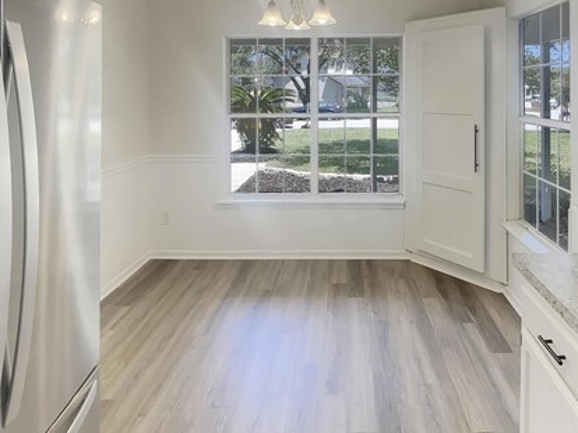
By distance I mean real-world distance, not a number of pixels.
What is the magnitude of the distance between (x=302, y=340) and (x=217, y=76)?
9.16ft

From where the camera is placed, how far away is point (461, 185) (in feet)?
13.7

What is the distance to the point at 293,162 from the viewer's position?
5.16 metres

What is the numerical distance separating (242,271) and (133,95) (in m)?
1.83

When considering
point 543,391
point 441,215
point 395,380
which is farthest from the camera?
point 441,215

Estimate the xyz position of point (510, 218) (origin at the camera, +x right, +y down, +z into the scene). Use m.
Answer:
(1.71, 0.02, 3.86)

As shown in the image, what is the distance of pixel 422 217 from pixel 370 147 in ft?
2.95

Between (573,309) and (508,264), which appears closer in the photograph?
(573,309)

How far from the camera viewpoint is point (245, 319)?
368 cm

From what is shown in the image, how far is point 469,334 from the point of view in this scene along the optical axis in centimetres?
324

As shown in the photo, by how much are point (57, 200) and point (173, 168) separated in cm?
392

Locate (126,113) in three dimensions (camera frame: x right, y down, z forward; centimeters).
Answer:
(-137, -88, 451)

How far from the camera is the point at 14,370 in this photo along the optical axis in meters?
1.12

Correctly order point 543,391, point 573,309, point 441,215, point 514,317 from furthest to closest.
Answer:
1. point 441,215
2. point 514,317
3. point 543,391
4. point 573,309

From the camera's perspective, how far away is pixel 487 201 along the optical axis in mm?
4015

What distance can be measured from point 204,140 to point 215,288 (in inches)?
59.5

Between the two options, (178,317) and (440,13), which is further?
(440,13)

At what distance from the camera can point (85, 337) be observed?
1483 mm

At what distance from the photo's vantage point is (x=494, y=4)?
4016 mm

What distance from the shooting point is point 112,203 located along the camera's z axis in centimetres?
433

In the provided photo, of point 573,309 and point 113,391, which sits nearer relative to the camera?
point 573,309

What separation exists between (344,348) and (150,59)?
3362 mm

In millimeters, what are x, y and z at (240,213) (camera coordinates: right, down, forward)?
(-453, -43, 5109)
